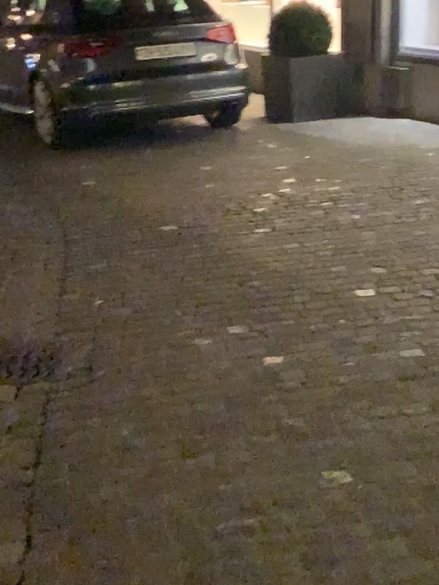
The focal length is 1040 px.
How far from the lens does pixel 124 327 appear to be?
434 centimetres

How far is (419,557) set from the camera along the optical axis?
2521 millimetres

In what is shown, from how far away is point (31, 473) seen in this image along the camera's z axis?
3.12m

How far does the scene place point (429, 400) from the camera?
3418 millimetres

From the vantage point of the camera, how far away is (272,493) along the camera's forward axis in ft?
9.49

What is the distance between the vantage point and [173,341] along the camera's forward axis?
4.14m

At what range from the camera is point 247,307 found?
4.48m
